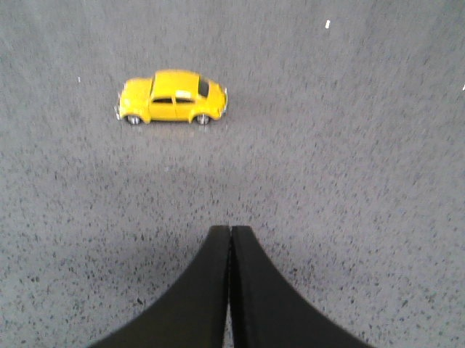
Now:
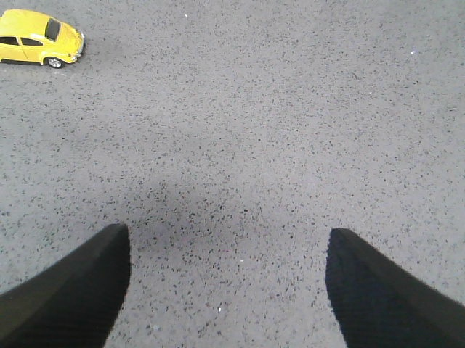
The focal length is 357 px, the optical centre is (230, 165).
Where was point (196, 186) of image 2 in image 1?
hidden
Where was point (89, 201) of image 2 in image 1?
[121, 264]
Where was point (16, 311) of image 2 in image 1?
on the gripper
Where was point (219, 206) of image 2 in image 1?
hidden
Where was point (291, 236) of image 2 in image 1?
[351, 301]
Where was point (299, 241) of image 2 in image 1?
[361, 308]
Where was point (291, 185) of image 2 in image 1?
[345, 239]
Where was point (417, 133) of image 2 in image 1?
out of view
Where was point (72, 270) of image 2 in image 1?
on the gripper
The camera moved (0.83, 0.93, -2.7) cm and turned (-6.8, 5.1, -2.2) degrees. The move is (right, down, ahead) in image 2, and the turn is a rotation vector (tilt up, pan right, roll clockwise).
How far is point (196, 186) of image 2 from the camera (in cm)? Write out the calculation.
Match in image 1: hidden, so can't triangulate
Depth ≈ 31.8 cm
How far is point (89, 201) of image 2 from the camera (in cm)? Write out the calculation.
Match in image 1: (121, 264)
Lens distortion: small
Without the rotation = (121, 264) rotated by (6.8, -5.1, 2.2) degrees = (85, 217)
Shift in y = 217 - 201 = 16 px
Pixels from centre = 217 - 165 = 52 px
Depth = (focal length × move down - pixels from centre × move ahead) / shift = (357 × 0.93 - 52 × (-2.7)) / 16 = (332.01 - (-140.4)) / 16 = 472.41 / 16 = 29.5 cm
